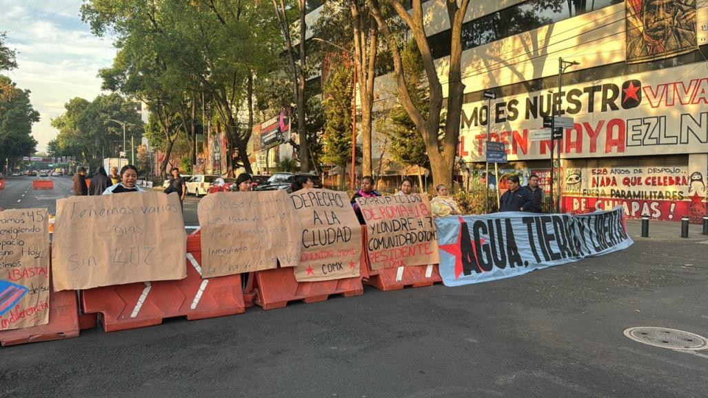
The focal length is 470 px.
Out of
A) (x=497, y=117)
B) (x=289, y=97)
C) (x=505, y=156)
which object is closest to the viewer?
(x=505, y=156)

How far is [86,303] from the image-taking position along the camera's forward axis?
207 inches

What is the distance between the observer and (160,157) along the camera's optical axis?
2911 inches

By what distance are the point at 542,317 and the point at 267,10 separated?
104ft

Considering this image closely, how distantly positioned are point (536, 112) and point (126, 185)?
19760mm

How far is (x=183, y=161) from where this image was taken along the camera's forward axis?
65.9 m

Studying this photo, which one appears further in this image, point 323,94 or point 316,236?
point 323,94

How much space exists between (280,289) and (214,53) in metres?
27.8

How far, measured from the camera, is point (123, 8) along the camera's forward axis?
36719mm

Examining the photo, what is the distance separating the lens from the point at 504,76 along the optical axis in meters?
23.9

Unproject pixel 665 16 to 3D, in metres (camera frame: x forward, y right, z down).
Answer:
(17.12, 11.28, -6.61)

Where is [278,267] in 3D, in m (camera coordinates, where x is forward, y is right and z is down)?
(6.39, -1.01, 0.92)

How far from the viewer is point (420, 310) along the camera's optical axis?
20.0 feet

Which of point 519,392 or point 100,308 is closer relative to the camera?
point 519,392

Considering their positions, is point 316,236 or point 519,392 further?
point 316,236

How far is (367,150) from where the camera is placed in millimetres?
22562

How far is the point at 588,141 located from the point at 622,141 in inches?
57.7

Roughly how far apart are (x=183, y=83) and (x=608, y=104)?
24994 millimetres

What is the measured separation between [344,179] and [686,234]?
895 inches

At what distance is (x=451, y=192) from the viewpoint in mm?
16703

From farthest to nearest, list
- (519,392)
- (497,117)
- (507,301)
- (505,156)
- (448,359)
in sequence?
(497,117) > (505,156) > (507,301) > (448,359) > (519,392)

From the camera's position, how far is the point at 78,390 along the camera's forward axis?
378cm

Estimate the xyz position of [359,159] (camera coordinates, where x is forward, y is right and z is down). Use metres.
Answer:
(34.78, 0.41, -2.89)
